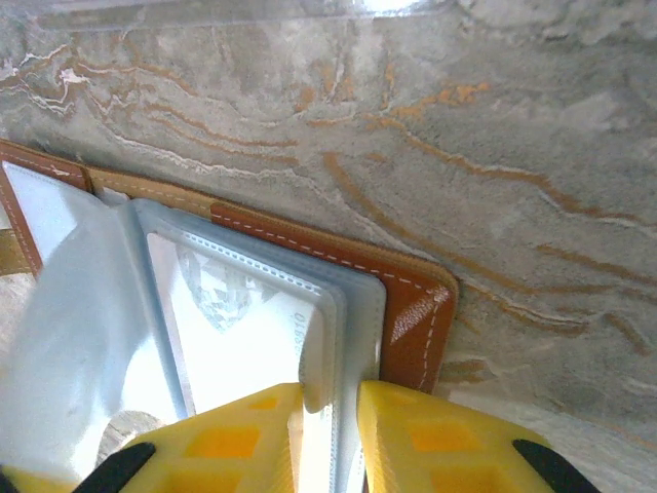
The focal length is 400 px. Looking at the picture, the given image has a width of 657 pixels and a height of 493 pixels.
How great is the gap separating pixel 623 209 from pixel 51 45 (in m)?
0.130

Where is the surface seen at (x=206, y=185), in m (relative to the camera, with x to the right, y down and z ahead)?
(-0.029, -0.015, 0.095)

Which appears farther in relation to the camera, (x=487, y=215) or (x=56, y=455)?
(x=56, y=455)

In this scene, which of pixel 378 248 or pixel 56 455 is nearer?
pixel 378 248

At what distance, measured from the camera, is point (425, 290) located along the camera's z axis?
7.5cm

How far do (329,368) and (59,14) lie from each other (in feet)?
0.344

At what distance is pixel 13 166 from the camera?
0.415 feet

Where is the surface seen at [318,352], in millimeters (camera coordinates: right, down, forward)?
(-2, 23, 85)

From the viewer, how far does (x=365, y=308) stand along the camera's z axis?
8.0 centimetres

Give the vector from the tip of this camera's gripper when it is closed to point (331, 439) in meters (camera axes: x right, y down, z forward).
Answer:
(-0.001, 0.011, 0.004)

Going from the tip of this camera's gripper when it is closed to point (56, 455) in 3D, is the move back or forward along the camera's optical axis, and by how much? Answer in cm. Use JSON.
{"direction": "forward", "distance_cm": 2.1}

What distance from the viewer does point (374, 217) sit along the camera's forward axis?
7.5cm

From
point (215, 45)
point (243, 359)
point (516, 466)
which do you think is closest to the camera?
point (516, 466)

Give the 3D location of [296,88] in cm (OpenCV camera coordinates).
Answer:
(-0.6, -2.8, 7.2)

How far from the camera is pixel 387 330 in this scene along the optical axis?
8.2 centimetres

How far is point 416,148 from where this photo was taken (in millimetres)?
65

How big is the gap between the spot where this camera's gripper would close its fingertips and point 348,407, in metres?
0.004

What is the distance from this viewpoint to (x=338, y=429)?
0.097 metres

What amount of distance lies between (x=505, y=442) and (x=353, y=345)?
0.110 ft

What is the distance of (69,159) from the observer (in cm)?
12.2

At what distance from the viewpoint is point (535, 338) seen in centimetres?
6.9

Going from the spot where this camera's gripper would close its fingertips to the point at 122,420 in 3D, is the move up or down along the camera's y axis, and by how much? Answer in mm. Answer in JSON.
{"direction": "down", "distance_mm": 57}

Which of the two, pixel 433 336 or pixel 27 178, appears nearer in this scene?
pixel 433 336

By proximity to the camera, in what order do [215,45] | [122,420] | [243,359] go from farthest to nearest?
1. [122,420]
2. [243,359]
3. [215,45]

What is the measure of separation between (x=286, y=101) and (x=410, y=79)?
2.4cm

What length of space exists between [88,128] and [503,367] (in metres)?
0.119

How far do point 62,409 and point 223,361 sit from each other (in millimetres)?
60
